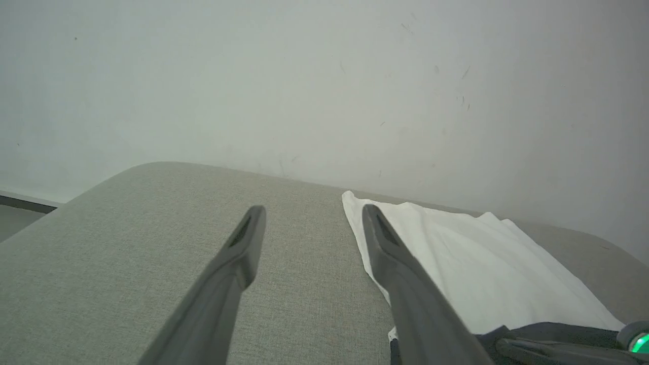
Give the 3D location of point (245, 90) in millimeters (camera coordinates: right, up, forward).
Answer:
(-187, 201, 598)

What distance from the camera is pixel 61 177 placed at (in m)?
0.779

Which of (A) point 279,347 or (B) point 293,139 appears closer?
(A) point 279,347

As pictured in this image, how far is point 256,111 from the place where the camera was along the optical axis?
2.026 feet

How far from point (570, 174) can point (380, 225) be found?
0.796 meters

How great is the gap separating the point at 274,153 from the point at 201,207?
0.309 m

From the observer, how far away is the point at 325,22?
514 mm

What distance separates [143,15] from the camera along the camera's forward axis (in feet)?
1.768

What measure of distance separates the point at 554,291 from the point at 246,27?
0.705 m

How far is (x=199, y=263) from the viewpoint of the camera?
0.279m

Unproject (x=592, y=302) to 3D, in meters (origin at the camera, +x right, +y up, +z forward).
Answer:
(0.358, -0.171, 0.310)

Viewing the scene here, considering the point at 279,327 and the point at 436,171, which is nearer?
the point at 279,327

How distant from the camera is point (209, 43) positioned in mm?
554

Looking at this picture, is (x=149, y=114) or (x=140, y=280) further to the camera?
(x=149, y=114)

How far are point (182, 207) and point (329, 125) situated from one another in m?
0.373

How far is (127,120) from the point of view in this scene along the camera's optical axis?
666 mm

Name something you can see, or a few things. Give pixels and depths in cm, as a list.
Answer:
- white cloth (457, 259): 34.8 cm

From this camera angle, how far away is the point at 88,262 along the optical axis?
0.264 meters
